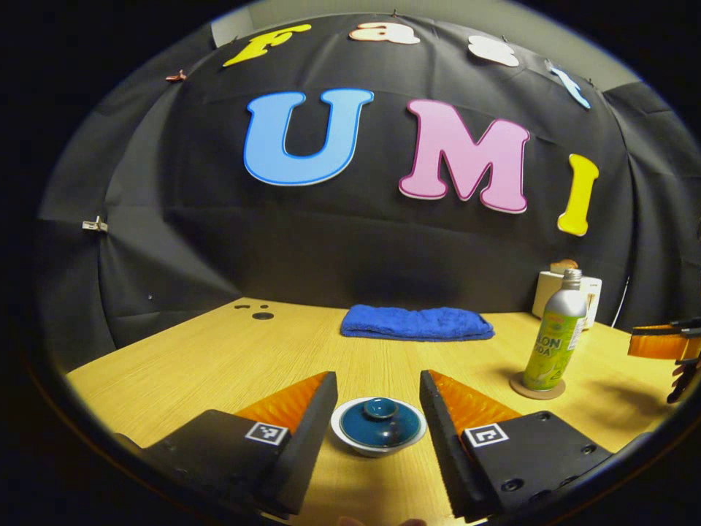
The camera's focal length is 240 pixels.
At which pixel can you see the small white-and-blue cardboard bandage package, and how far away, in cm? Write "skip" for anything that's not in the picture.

skip

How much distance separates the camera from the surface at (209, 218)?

Its depth is about 59.6 cm.

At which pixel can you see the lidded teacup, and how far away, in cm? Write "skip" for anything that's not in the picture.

(377, 427), 13.5 cm

